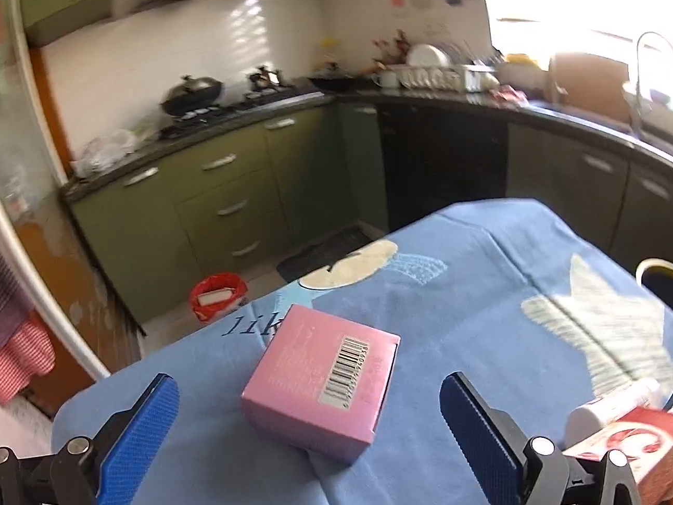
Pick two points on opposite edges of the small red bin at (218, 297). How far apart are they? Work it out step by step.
Real span ≈ 25.1 cm
Edge pixels: (191, 311), (242, 279)
Span in pixels = √((242 - 191)² + (311 - 279)²) = 60 px
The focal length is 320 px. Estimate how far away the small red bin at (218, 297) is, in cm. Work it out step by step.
Depth = focal length × real span / span in pixels = 320 × 25.1 / 60 = 133.9 cm
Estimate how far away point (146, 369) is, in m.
0.28
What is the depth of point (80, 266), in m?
0.95
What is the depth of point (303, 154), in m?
1.41
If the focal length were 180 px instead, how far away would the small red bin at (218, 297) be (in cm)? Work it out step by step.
Depth = focal length × real span / span in pixels = 180 × 25.1 / 60 = 75.3 cm
